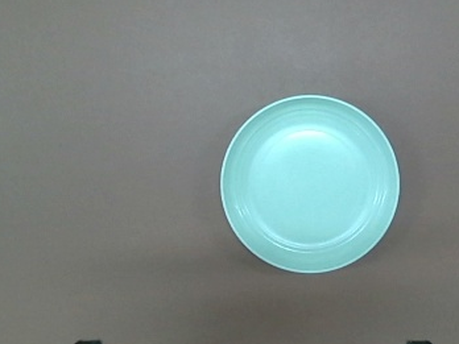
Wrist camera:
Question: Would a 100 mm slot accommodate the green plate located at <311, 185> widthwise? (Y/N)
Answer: N

